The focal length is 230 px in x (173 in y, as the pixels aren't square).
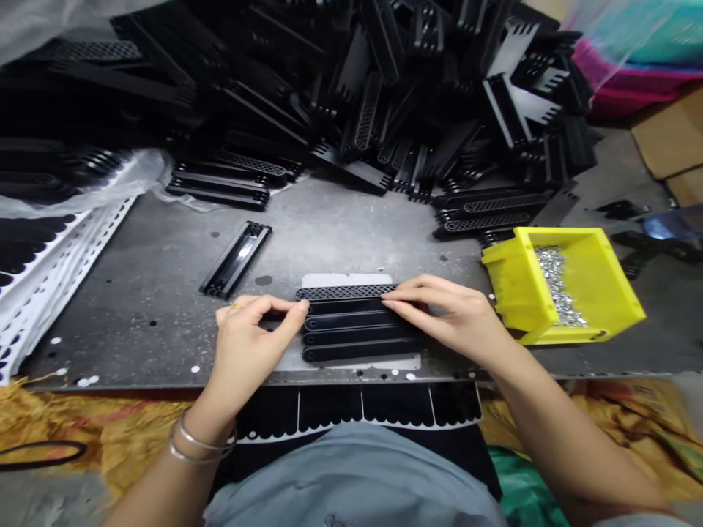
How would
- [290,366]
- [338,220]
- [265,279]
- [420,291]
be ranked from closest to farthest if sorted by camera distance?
[420,291] → [290,366] → [265,279] → [338,220]

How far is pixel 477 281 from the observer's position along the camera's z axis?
1.137 ft

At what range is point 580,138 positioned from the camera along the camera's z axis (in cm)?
38.6

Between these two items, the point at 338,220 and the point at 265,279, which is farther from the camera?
the point at 338,220

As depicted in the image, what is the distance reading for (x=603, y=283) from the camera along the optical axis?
0.999 feet

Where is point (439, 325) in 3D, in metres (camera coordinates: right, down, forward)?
(0.083, 0.079, 0.232)

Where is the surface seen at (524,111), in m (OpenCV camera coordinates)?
(0.231, -0.270, 0.339)

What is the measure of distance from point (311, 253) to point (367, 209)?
12.6cm

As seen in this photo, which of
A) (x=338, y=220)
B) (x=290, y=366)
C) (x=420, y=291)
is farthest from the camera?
(x=338, y=220)

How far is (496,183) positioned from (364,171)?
0.215 meters

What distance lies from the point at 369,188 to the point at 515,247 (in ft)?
0.744

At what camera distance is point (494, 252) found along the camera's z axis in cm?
33.9

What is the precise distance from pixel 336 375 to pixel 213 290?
19.6 cm

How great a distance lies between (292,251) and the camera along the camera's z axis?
313mm

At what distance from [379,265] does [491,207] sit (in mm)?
183

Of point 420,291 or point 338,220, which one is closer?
point 420,291

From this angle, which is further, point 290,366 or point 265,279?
point 265,279

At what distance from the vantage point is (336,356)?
250 millimetres

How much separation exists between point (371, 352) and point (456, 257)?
8.51 inches

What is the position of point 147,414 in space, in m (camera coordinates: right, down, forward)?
(-0.290, 0.283, 0.302)

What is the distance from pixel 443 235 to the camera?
0.365 m

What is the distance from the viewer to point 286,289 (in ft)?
0.960

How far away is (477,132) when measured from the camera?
35.4 centimetres
